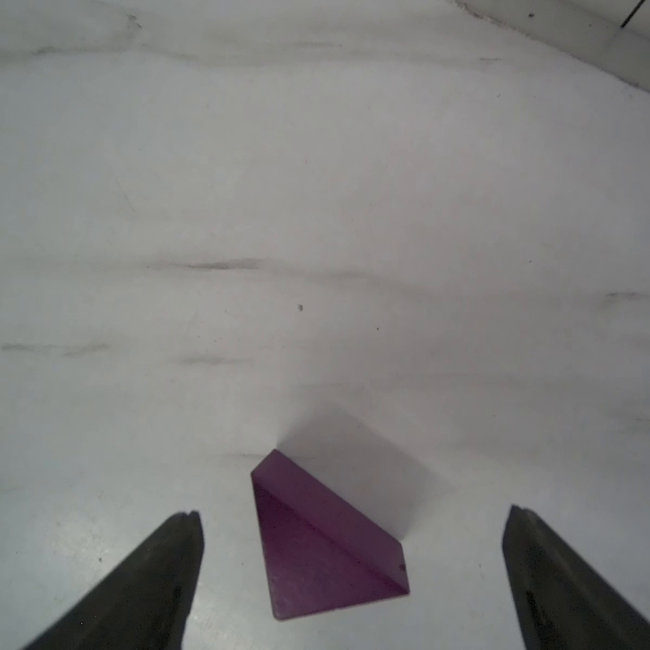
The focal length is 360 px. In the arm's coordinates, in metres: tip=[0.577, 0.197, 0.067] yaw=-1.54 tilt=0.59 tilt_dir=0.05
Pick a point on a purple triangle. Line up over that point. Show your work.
Purple triangle: at (322, 551)
Going straight down, the gripper lands at: (357, 483)
Error right in the image ≈ -0.010 m
Error up in the image ≈ -0.011 m
Image right, in the arm's axes = (cos(yaw), sin(yaw)) = (cos(-1.54), sin(-1.54)) = (0.031, -1.000)
Image up, in the arm's axes = (-sin(yaw), cos(yaw)) = (1.000, 0.031)
Move = error right · image right + error up · image up = -0.010 · (0.031, -1.000) + (-0.011) · (1.000, 0.031) = (-0.011, 0.010) m
Goal = tip + move = (0.577, 0.197) + (-0.011, 0.010) = (0.566, 0.207) m
Length of the move = √((-0.011)² + 0.010²) = 0.015 m
Lined up before moving (within 0.02 m)? 0.015 < 0.02, so yes
